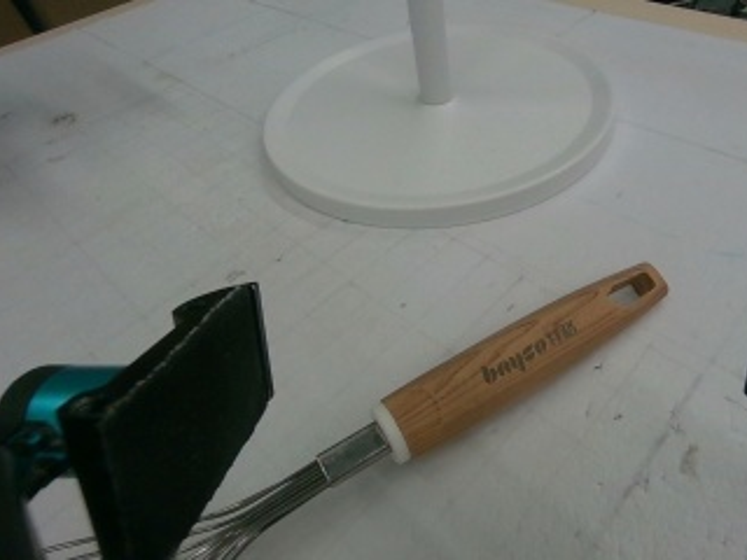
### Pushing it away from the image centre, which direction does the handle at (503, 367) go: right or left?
right

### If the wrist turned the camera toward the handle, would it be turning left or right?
right

